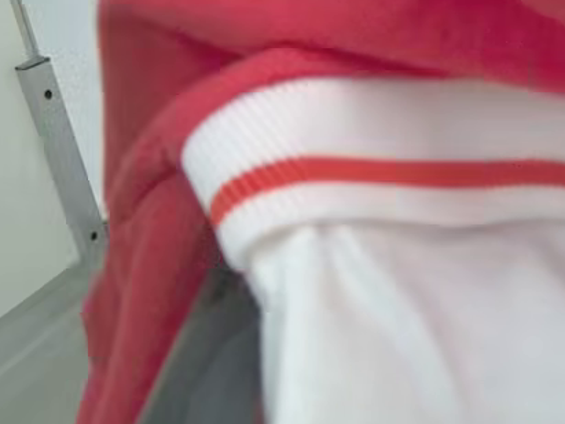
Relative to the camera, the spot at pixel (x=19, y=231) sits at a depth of 87.2 cm.
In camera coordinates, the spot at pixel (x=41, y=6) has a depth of 85.2 cm.
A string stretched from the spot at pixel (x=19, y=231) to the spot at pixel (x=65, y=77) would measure 20.9 cm.
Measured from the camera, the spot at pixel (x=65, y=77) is 89.1 cm away.
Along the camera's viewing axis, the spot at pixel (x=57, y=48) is 87.9 cm out.
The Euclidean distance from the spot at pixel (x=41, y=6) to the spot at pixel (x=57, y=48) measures 5.7 cm.
